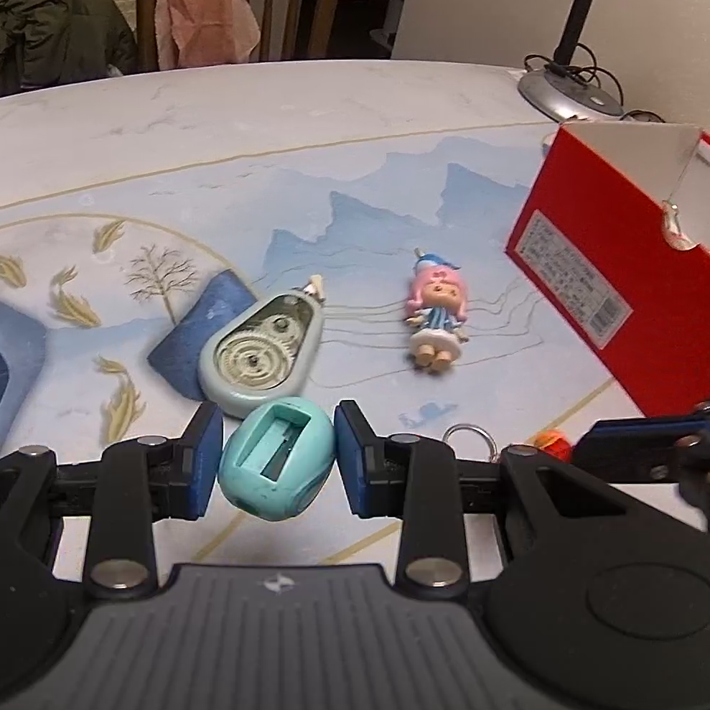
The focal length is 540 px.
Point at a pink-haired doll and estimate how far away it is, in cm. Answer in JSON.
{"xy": [436, 305], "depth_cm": 28.4}
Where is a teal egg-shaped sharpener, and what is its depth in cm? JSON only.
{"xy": [276, 461], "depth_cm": 13.6}
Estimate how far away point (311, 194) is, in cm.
38.8
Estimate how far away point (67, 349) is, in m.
0.262
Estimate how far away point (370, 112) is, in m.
0.505
